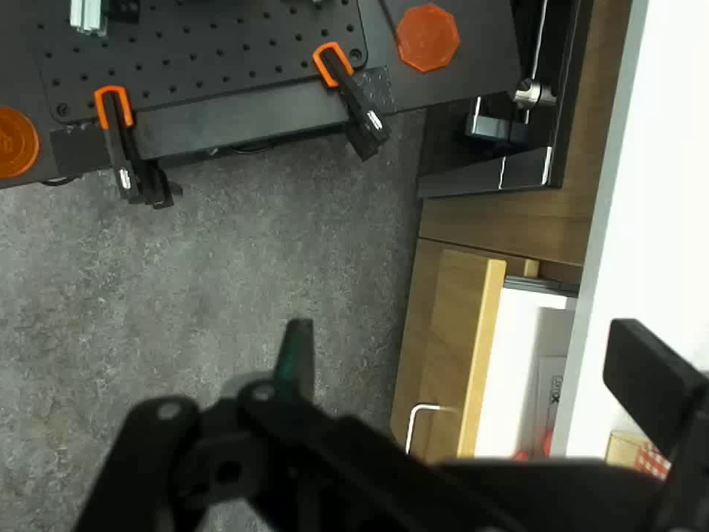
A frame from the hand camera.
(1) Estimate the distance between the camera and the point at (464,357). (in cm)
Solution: 54.2
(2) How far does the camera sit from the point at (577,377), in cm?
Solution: 51.2
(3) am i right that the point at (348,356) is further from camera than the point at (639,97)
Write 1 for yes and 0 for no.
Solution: 1
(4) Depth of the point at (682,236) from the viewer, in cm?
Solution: 52.1
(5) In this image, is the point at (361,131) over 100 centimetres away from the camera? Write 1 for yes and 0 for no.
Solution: 0
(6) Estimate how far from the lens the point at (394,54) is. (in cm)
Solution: 54.2
